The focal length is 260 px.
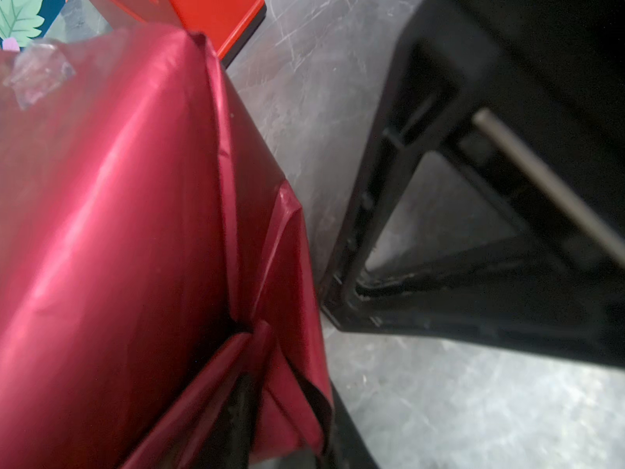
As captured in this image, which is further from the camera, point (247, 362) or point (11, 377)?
point (247, 362)

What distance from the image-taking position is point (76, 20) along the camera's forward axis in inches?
11.43

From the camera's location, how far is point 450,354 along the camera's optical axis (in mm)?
92

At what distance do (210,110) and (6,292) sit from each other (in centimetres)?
5.8

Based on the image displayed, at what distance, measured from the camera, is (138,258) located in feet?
0.184

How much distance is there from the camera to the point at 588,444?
0.259 feet

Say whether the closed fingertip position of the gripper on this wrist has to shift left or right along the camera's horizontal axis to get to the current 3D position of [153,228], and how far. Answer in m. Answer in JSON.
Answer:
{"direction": "left", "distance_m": 0.027}

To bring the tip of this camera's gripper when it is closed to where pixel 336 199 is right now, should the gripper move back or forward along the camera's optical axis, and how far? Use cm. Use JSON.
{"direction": "forward", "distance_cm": 2.8}

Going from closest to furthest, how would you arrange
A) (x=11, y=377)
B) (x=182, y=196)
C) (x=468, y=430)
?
1. (x=11, y=377)
2. (x=182, y=196)
3. (x=468, y=430)

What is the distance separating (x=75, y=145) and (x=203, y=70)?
3.5 cm

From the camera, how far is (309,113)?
0.142 metres

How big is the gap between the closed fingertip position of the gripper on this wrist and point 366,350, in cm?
3.3

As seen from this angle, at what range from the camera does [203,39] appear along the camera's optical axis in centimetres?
6.6

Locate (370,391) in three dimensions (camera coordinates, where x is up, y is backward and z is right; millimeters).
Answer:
(-52, -94, 20)

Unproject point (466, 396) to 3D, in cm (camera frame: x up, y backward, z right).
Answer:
(-4.8, -8.8, 4.8)

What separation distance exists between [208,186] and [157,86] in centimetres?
2.5

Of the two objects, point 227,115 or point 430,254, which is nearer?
point 227,115

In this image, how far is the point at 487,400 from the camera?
0.284ft

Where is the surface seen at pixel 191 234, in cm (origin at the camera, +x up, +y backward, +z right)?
(0.0, -7.0, -3.4)

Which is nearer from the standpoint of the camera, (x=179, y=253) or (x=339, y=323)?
(x=179, y=253)

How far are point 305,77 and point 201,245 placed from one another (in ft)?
0.391

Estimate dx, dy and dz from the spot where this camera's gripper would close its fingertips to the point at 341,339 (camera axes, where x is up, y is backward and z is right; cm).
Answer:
(1.4, -0.9, 2.2)

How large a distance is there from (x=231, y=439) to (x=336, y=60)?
6.49 inches

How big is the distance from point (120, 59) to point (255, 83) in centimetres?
11.2

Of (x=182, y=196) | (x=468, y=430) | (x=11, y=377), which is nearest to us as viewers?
(x=11, y=377)

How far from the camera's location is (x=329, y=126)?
0.444ft

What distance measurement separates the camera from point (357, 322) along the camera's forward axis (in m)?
0.090
